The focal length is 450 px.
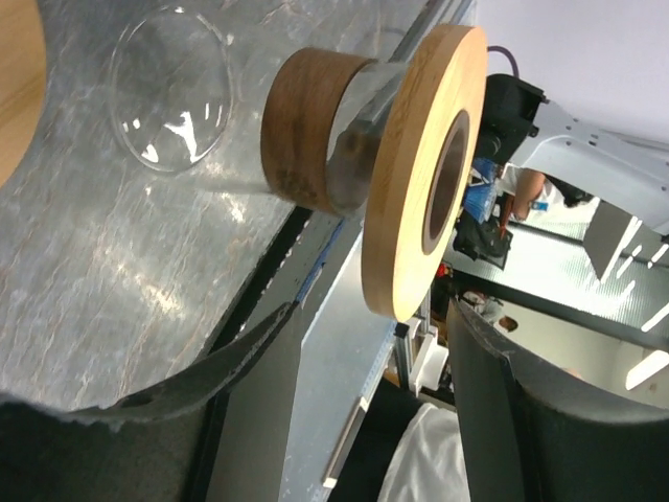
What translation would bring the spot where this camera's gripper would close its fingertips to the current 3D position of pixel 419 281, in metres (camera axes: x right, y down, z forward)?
(0.023, -0.006, 0.039)

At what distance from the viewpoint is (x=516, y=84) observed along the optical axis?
459 mm

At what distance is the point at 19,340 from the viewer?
0.205 meters

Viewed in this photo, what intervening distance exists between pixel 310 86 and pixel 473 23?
670mm

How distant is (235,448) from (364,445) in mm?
1027

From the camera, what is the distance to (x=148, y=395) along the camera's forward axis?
3.05 inches

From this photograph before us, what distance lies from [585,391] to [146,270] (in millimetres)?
236

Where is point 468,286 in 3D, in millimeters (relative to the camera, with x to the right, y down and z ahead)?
(1359, 352, 4443)

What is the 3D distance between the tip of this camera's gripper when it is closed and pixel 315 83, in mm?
89

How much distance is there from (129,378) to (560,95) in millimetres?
790

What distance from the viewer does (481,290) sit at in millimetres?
4387

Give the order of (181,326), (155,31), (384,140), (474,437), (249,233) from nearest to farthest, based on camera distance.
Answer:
(474,437) → (384,140) → (155,31) → (181,326) → (249,233)

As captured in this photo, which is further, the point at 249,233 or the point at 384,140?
the point at 249,233

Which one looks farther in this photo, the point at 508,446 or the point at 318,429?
the point at 318,429

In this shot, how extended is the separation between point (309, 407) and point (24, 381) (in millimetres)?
396

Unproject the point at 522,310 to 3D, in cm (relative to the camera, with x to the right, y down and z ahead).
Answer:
(188.5, 59.3, 436.2)

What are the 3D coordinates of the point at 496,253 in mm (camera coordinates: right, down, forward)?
(1562, 25, 4227)

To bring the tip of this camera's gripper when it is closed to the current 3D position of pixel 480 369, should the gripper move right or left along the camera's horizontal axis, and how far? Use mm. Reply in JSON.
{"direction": "right", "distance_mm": 19}

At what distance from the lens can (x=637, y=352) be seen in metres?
3.819

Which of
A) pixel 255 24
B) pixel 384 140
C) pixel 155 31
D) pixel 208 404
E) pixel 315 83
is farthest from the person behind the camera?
pixel 255 24

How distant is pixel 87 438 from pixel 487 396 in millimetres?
74

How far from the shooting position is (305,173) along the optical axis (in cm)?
18.0

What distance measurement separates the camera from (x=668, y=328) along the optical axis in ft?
12.282

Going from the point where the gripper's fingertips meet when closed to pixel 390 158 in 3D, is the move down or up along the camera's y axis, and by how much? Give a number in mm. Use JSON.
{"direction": "up", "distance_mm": 48}

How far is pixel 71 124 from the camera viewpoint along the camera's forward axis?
7.69 inches

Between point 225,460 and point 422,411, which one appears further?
point 422,411

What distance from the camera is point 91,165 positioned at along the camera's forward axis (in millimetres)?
209
